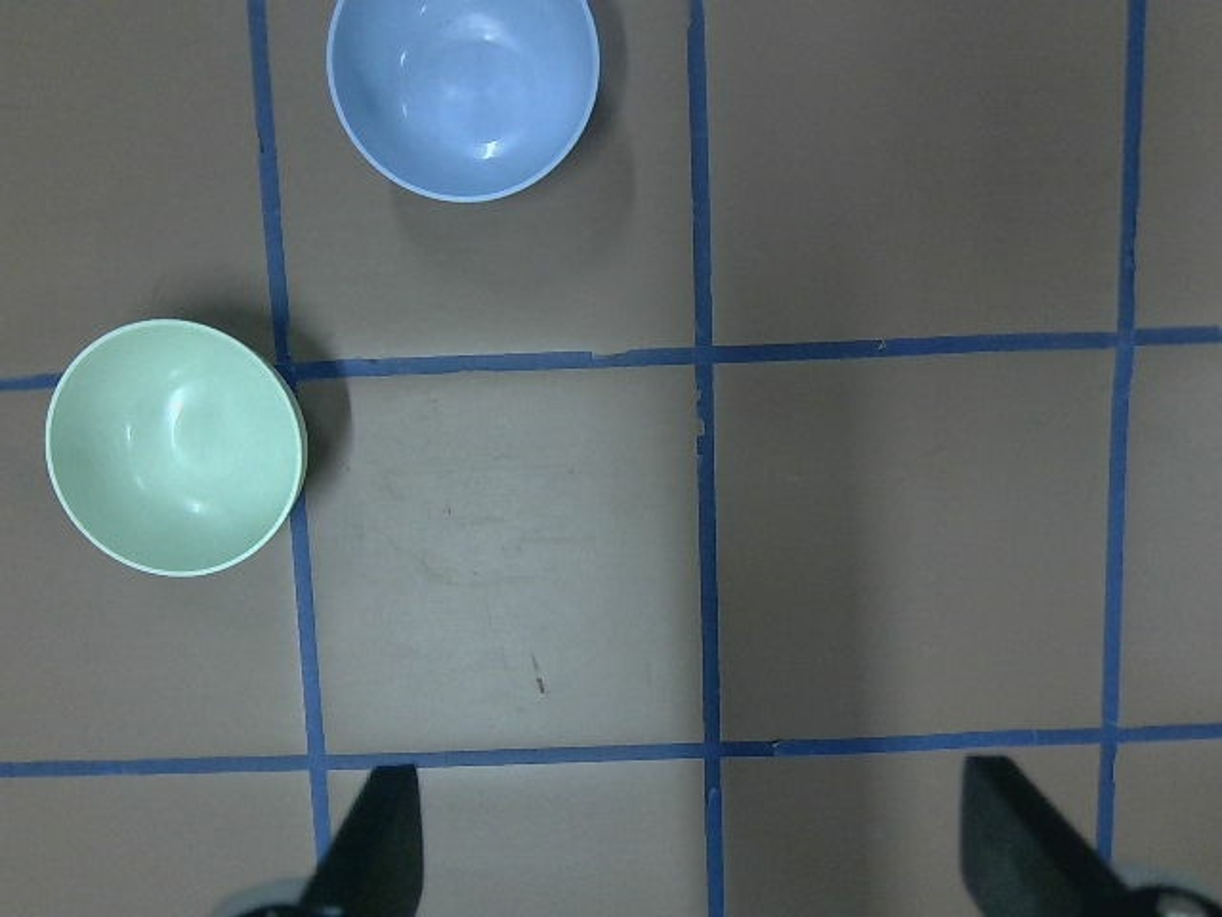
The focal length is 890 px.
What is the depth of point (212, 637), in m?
0.54
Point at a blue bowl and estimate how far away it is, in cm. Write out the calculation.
Position in the image: (464, 96)
Edges: (333, 101), (592, 101)
Size in pixels = 592 − 333 = 259 px
Actual size ≈ 13.0 cm
Distance from the camera = focal length × actual size ÷ size in pixels = 890 × 13.0 ÷ 259 = 44.7 cm
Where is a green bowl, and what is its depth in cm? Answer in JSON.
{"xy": [176, 430], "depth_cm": 51.2}
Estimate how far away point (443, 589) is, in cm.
53.1
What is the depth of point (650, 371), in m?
0.51
